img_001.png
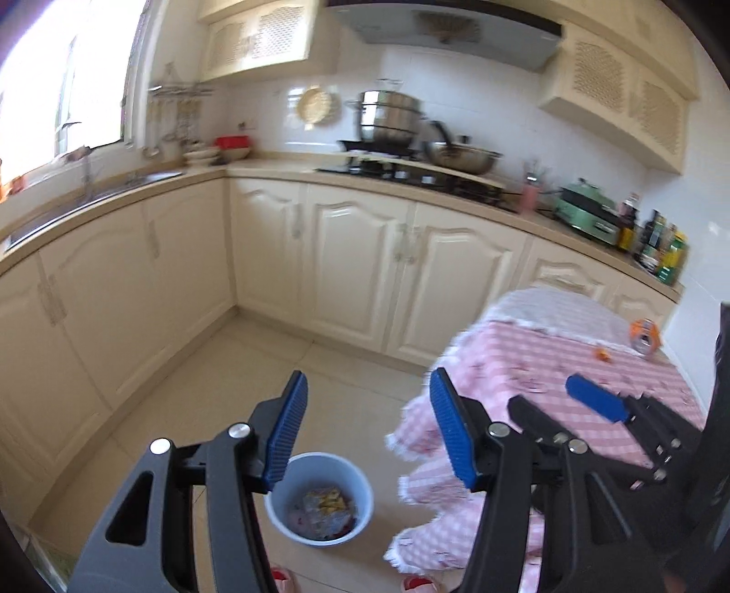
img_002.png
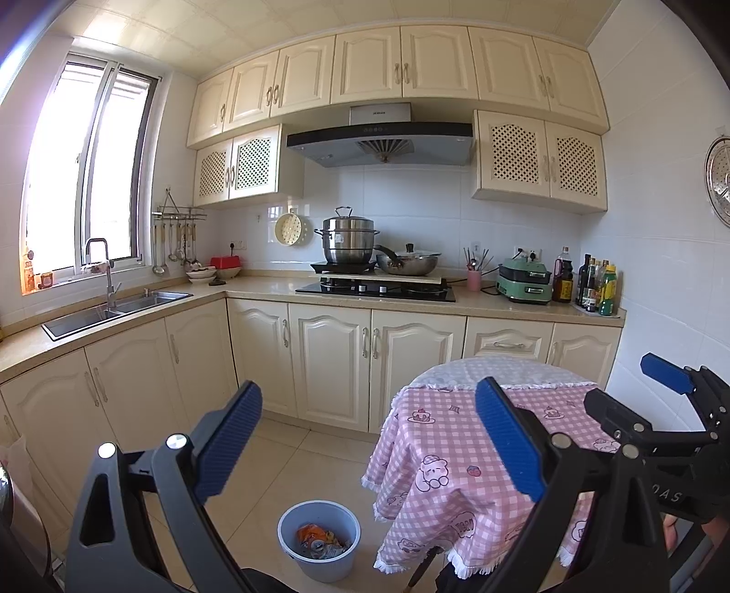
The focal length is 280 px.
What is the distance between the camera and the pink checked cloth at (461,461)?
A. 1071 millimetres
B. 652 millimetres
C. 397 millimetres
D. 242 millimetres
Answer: C
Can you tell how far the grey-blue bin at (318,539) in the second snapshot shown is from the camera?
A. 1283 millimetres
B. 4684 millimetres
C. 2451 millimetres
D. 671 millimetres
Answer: D
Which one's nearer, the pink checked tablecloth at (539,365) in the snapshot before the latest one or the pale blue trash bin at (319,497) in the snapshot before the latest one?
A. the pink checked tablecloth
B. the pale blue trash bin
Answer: A
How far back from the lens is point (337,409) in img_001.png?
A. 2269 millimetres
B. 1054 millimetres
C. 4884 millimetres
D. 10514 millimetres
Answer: B
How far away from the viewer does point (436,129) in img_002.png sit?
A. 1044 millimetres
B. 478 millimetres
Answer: A
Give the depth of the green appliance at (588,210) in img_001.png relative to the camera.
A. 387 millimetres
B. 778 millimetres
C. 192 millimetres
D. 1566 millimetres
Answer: B
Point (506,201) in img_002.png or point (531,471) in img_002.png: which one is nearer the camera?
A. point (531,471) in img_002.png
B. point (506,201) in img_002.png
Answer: A
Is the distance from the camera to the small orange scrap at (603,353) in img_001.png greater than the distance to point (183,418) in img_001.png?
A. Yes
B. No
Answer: B
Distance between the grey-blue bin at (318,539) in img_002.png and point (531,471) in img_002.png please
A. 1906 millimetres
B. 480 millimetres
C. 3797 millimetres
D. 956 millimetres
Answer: D
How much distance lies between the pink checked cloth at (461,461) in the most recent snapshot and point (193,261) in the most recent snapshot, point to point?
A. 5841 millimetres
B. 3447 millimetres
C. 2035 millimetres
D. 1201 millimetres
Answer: C
